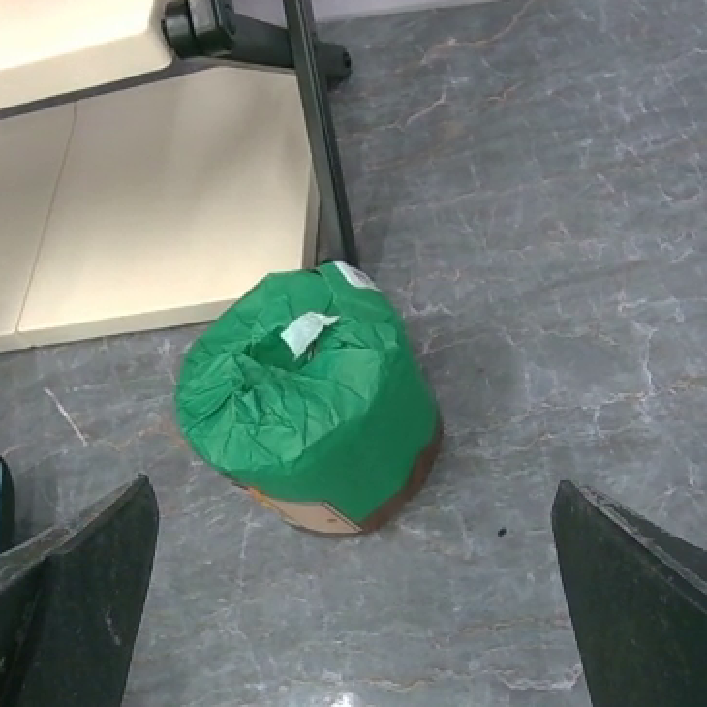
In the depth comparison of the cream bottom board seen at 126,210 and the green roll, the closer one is the green roll.
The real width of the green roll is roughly 14 centimetres.
